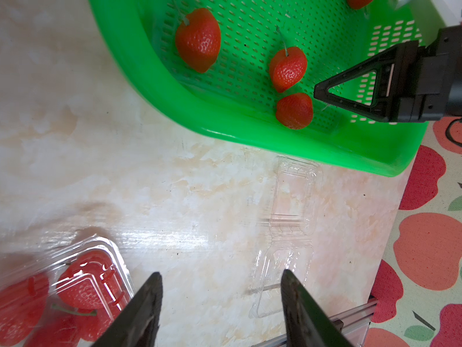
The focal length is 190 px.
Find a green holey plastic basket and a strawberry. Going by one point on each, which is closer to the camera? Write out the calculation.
Green holey plastic basket: pixel (217, 93), depth ≈ 20.2 cm
Strawberry: pixel (198, 31), depth ≈ 15.3 cm
Compare the depths: 15.3 < 20.2
Answer: strawberry
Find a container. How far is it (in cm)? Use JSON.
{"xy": [57, 301], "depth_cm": 16.0}
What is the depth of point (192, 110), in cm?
9.9
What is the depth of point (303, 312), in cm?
7.1
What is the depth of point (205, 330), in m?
0.266
